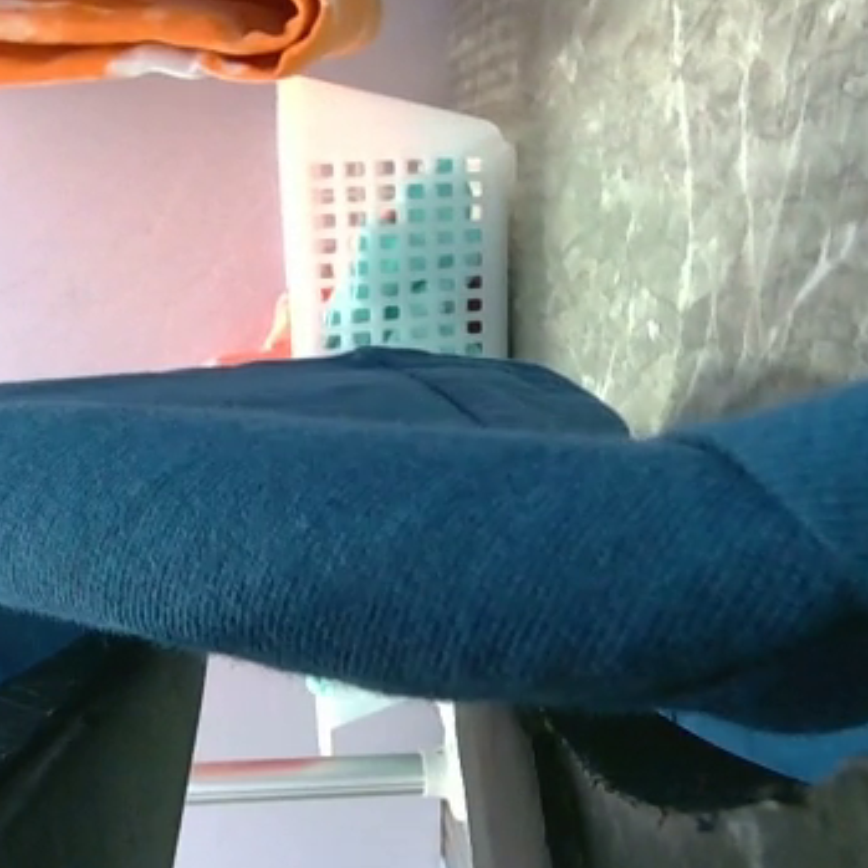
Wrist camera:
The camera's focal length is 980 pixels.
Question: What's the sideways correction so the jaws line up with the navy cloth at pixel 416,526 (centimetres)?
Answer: Something like 1.0 centimetres to the right.

